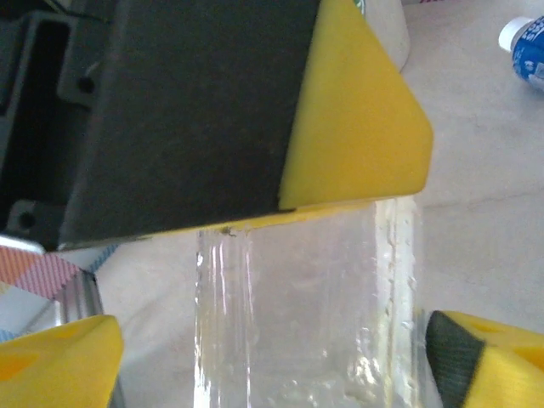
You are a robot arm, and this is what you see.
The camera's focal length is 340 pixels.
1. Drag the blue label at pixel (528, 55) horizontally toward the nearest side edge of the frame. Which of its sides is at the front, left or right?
Right
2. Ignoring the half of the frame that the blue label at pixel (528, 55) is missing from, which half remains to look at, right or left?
Right
